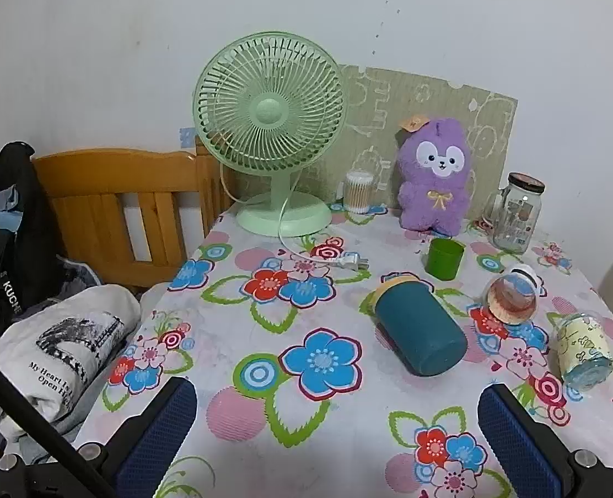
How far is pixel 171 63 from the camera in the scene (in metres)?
0.598

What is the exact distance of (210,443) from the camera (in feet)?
0.814

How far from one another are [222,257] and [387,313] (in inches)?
10.82

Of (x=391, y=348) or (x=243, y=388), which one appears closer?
(x=243, y=388)

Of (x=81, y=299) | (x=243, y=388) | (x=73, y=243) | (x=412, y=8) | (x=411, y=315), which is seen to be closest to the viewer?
(x=243, y=388)

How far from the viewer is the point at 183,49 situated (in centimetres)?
58.3

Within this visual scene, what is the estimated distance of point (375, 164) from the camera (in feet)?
2.195

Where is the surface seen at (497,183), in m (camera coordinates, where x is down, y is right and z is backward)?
(-0.151, 0.410, -0.645)

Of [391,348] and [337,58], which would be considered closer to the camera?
[391,348]

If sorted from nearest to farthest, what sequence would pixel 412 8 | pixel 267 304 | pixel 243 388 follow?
pixel 243 388 → pixel 267 304 → pixel 412 8

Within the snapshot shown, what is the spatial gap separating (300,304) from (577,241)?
0.751 meters

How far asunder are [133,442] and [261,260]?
0.437m

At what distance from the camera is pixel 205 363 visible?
32.9 cm

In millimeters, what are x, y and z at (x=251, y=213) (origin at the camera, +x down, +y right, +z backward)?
(-65, -100, -605)

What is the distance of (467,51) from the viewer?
527 millimetres

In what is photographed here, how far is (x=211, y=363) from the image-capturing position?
0.330 meters

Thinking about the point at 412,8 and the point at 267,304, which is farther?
the point at 412,8

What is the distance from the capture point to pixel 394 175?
67.5 cm

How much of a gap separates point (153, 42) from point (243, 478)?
77.3 centimetres

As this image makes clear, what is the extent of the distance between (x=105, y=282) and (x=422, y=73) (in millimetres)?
941

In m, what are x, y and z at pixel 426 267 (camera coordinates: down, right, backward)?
(0.027, 0.182, -0.493)

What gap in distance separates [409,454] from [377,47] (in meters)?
0.646

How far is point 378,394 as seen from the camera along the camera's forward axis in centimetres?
29.8
